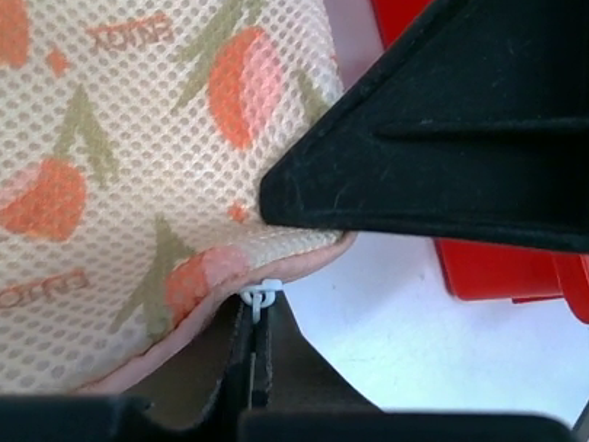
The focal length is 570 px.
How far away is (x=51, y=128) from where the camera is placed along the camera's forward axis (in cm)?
13.5

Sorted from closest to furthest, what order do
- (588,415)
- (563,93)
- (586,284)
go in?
(563,93)
(586,284)
(588,415)

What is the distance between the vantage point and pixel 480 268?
0.271 meters

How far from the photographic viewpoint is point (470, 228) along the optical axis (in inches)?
4.83

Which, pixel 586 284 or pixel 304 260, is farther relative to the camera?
pixel 586 284

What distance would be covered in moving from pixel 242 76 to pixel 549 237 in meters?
0.087

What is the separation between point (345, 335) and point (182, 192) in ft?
0.408

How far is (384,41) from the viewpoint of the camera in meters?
0.299

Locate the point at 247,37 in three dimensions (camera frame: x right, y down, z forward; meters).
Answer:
(-0.013, -0.050, 0.156)

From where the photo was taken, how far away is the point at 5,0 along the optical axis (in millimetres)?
137

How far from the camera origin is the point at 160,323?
0.131 m

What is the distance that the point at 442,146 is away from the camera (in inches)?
5.02

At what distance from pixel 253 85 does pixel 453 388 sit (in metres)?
0.196

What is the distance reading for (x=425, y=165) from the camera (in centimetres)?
12.9

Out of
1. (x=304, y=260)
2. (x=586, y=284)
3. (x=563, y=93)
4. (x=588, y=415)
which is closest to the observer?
(x=563, y=93)

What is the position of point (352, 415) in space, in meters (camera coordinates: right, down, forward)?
(0.003, 0.011, 0.033)

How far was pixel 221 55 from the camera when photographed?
0.153m

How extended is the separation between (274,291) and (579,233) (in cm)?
6.6

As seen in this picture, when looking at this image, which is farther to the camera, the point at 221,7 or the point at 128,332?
the point at 221,7

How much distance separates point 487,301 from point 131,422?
302 mm

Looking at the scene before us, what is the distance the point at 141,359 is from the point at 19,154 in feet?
0.182

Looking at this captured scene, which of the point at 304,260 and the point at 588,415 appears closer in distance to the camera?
the point at 304,260

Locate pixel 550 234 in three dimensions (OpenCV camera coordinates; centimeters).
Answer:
(5.1, 0.3, 11.3)
